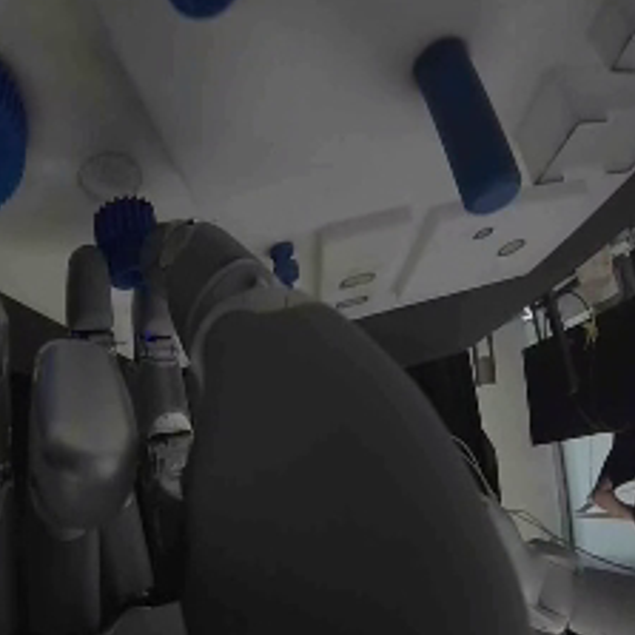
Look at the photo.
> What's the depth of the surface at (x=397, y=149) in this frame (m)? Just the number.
0.160
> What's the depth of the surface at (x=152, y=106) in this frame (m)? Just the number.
0.089
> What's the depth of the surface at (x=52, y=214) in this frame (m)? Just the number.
0.124
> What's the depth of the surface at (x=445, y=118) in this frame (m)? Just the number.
0.097
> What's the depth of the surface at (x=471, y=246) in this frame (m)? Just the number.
0.252
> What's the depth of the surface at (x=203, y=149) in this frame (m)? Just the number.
0.109
